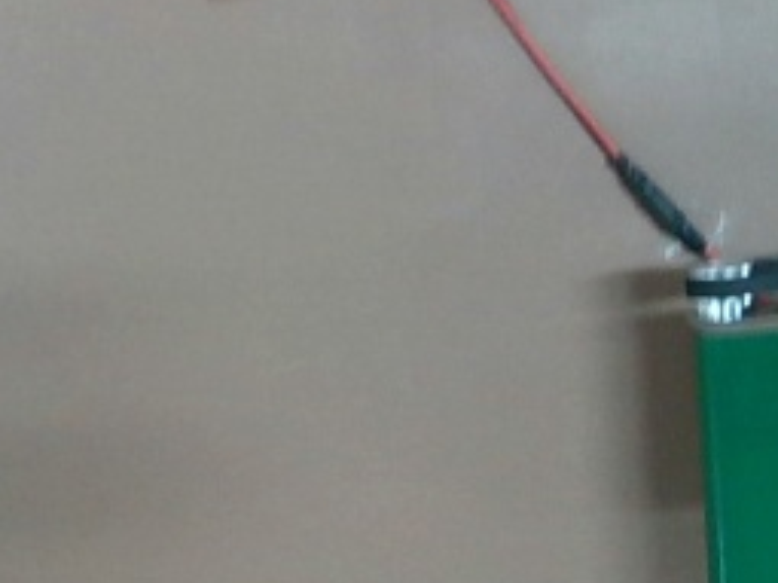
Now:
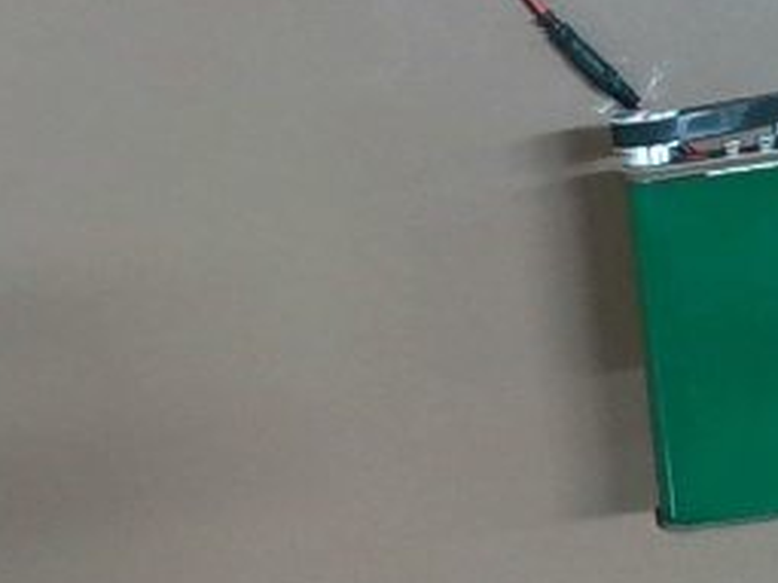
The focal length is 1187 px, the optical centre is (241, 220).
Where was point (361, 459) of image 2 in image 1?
[412, 582]
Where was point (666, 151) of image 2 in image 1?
[738, 306]
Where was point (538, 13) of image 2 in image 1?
[611, 155]
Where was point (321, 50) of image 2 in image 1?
[396, 178]
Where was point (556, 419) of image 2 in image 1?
[608, 553]
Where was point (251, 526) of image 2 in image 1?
out of view
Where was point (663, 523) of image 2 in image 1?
out of view
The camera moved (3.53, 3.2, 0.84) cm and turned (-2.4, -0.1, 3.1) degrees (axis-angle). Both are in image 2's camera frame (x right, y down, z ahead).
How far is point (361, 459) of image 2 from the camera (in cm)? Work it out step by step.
Match in image 1: (412, 582)
Lens distortion: small
Without the rotation = (412, 582) rotated by (2.4, 0.1, -3.1) degrees = (430, 519)
Disparity in x = 430 − 361 = 69 px
Pixels from centre = 430 − 241 = 189 px
Depth = (focal length × move right − pixels from centre × move ahead) ÷ disparity = (1187 × 3.53 − 189 × 0.84) ÷ 69 = (4190.11 − 158.76) ÷ 69 = 4031.35 ÷ 69 = 58.4 cm
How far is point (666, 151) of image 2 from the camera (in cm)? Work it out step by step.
Match in image 1: (738, 306)
Lens distortion: small
Without the rotation = (738, 306) rotated by (2.4, 0.1, -3.1) degrees = (742, 229)
Disparity in y = 229 − 151 = 78 px
Pixels from centre = 229 − 220 = 9 px
Depth = (focal length × move down − pixels from centre × move ahead) ÷ disparity = (1187 × 3.2 − 9 × 0.84) ÷ 78 = (3798.4 − 7.56) ÷ 78 = 3790.84 ÷ 78 = 48.6 cm
